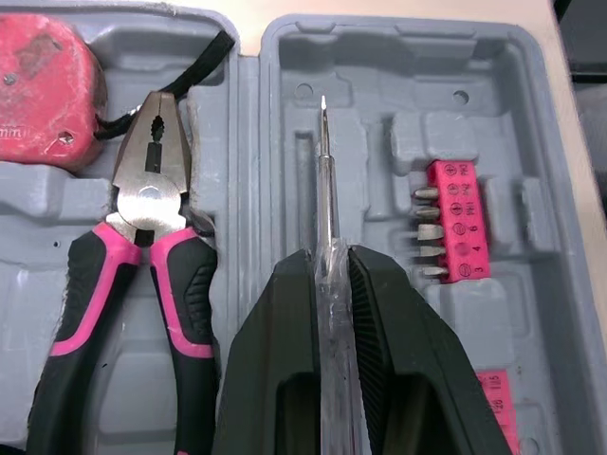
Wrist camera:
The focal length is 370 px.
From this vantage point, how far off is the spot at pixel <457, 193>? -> Roughly 0.14 m.
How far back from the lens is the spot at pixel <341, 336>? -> Roughly 0.09 m.
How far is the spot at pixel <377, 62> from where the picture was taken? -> Roughly 0.16 m.
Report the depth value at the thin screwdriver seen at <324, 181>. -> Roughly 0.12 m.
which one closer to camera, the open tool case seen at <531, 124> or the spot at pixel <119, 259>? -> The spot at pixel <119, 259>.
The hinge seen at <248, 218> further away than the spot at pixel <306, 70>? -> No.
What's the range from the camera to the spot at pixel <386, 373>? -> Roughly 0.06 m.
